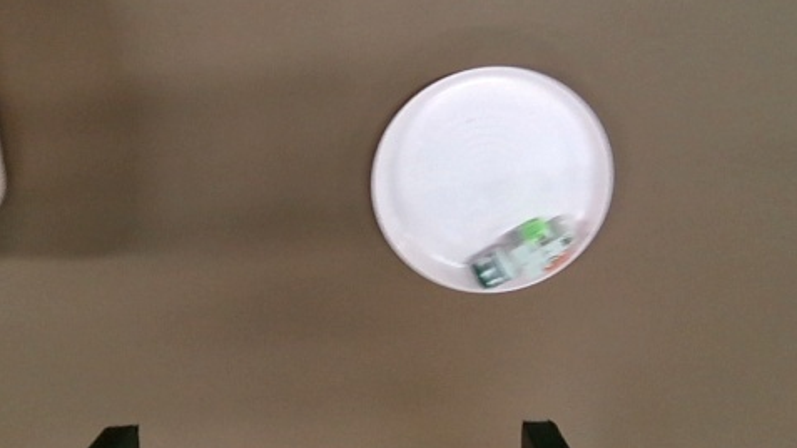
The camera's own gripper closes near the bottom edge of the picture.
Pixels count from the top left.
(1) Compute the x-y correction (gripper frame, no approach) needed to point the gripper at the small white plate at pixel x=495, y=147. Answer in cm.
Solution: You'd move 11 cm to the right and 6 cm up.
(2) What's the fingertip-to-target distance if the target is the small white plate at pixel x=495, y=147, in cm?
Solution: My estimate: 38 cm.
